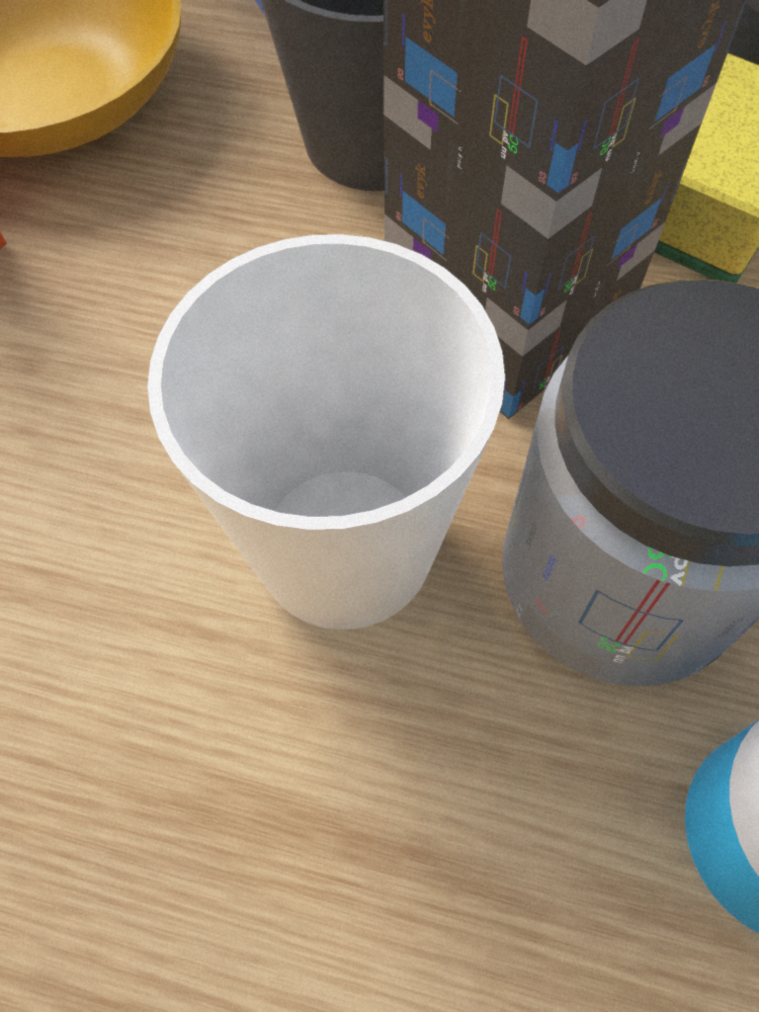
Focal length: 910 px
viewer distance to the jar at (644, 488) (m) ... 0.20
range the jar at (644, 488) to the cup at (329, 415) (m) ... 0.12
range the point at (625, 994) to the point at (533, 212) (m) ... 0.21
